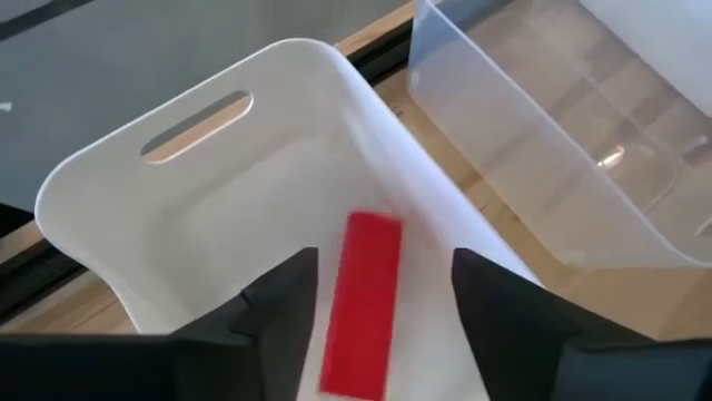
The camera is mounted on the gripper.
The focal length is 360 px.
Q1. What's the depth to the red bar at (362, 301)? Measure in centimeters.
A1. It's roughly 18.6 cm from the lens.

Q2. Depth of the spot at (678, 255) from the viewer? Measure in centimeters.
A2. The depth is 14.4 cm.

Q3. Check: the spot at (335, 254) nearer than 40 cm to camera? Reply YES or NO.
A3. YES

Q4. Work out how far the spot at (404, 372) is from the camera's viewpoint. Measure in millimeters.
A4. The spot at (404, 372) sits about 197 mm away.

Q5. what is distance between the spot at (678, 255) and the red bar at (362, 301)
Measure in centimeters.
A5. approx 13.7 cm

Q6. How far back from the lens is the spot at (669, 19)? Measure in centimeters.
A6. Approximately 24.3 cm.

